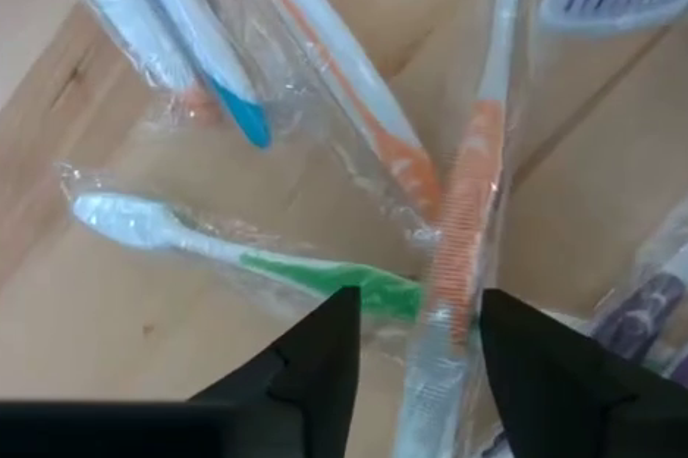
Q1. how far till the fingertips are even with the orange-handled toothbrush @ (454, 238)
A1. Still 0.8 centimetres.

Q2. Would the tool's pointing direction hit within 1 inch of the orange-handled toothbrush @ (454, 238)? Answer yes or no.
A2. yes

